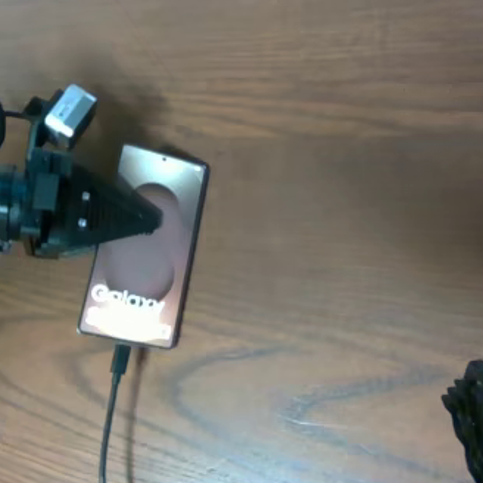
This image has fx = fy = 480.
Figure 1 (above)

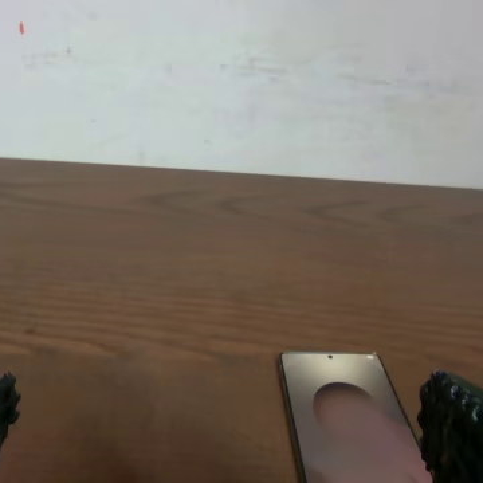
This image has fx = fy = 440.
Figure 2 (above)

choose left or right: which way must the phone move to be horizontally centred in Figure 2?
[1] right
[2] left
2
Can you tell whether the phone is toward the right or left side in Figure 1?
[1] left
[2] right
1
